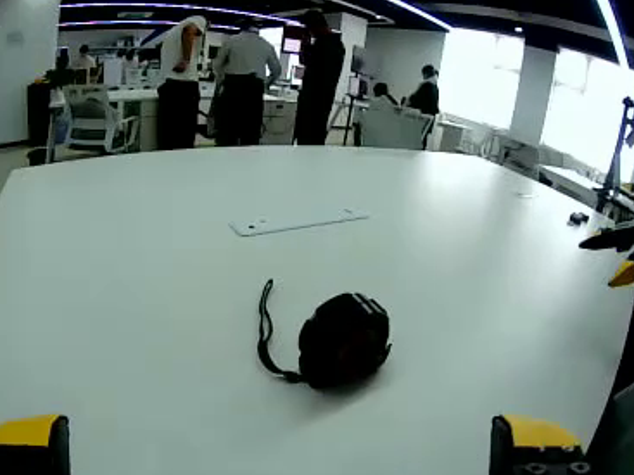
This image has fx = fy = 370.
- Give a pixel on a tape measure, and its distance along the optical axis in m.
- column 344, row 339, 0.31 m
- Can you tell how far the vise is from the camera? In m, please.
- no vise in this image
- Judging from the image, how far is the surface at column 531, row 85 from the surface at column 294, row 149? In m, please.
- approx. 5.60 m
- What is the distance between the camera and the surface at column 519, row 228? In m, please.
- approx. 0.92 m
